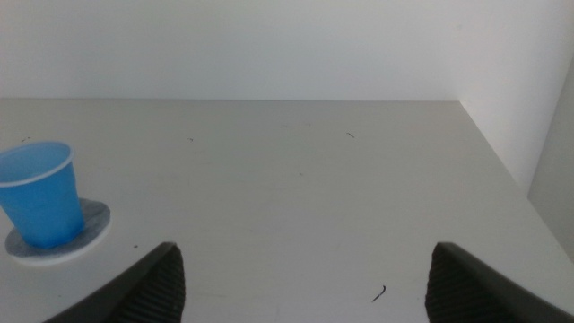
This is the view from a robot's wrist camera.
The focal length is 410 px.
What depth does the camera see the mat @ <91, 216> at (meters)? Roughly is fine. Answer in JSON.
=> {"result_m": 0.40}
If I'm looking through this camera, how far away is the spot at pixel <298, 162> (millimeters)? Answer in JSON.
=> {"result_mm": 490}
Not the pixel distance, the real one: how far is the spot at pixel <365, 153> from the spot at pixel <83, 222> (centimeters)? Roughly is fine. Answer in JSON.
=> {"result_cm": 32}
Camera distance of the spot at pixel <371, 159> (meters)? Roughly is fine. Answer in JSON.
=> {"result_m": 0.49}
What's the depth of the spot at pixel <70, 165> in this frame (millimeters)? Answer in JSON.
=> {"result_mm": 347}
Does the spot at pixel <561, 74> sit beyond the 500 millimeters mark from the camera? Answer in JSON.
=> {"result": true}
